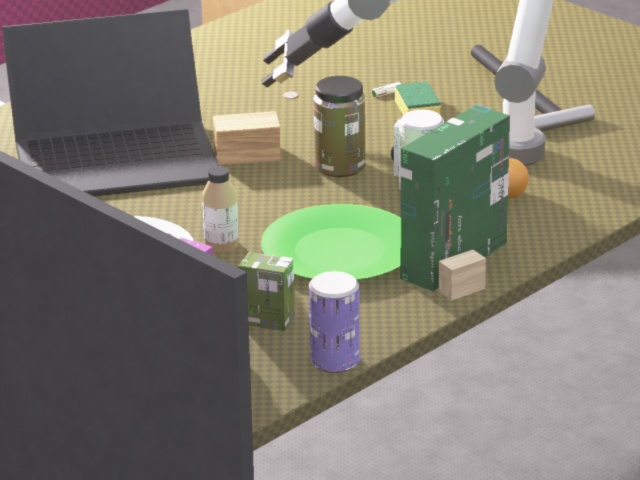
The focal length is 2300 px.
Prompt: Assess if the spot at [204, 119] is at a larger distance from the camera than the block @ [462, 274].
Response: yep

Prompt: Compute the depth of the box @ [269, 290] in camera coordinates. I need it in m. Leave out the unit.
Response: 3.12

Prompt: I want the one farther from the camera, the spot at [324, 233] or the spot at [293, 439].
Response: spot at [293, 439]

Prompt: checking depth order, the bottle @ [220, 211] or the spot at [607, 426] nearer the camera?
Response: bottle @ [220, 211]

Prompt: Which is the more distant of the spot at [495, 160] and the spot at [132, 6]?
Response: spot at [132, 6]

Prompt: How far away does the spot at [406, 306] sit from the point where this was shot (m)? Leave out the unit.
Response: 3.20

